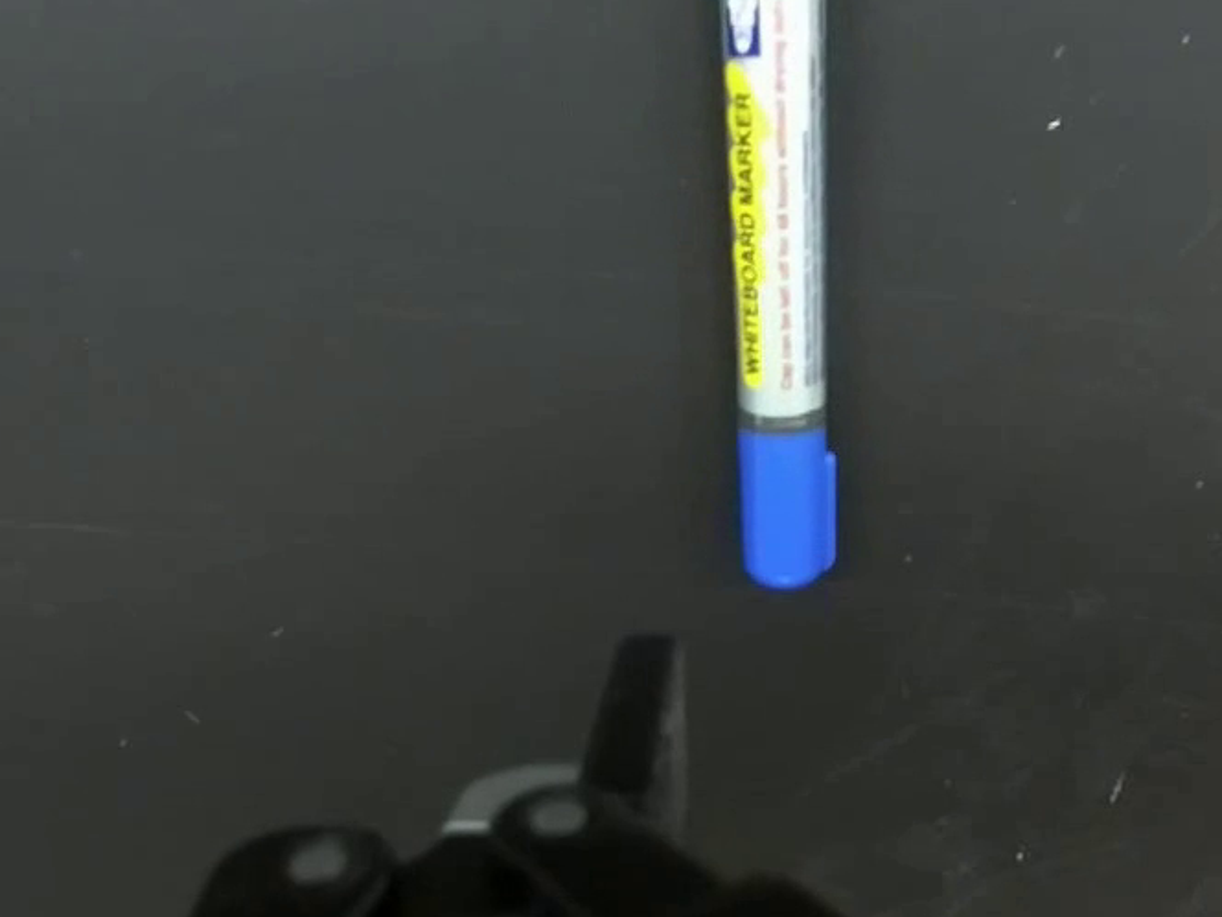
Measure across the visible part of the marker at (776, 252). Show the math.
True span ≈ 1.8 cm
Edge pixels: (730, 253), (826, 251)
Apparent span = √((826 − 730)² + (253 − 251)²) = 96 px
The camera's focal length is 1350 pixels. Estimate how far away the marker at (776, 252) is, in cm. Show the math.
Distance = focal length × true span / apparent span = 1350 × 1.8 / 96 = 25.3 cm
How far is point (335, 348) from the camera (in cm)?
27.2
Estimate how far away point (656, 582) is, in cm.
29.9
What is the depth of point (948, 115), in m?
0.260
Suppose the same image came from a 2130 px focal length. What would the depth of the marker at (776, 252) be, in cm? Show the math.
Distance = focal length × true span / apparent span = 2130 × 1.8 / 96 = 39.9 cm
